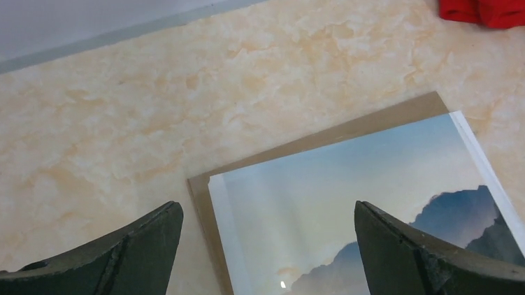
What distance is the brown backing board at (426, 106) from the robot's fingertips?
28.8 cm in a straight line.
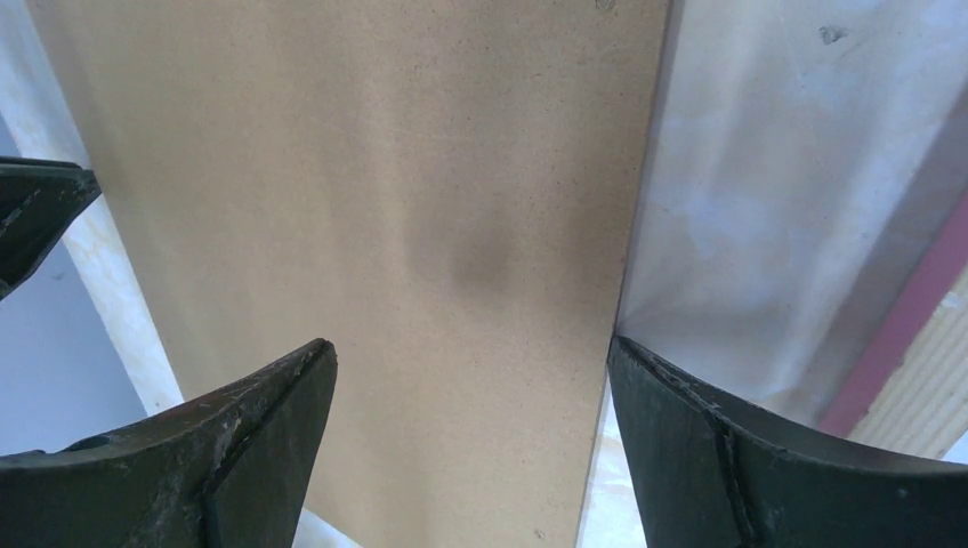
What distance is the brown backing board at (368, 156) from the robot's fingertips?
7.3 cm in a straight line.
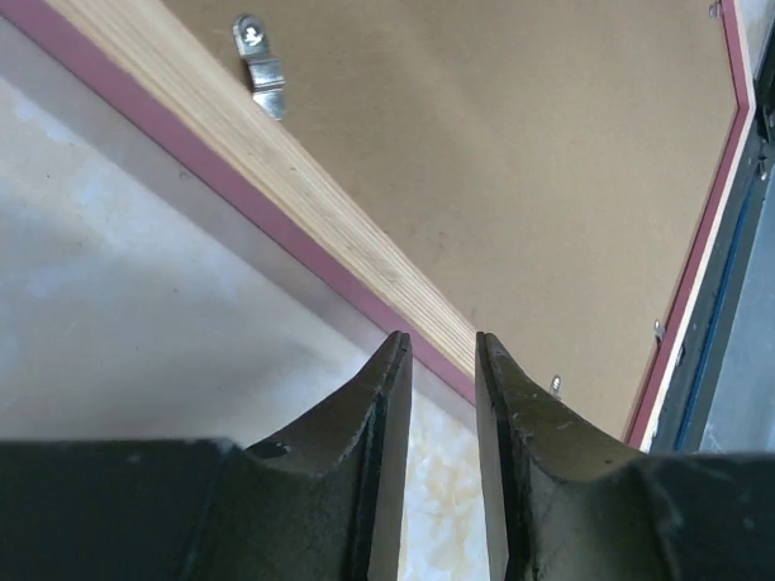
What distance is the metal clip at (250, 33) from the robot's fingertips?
9.3 cm in a straight line.
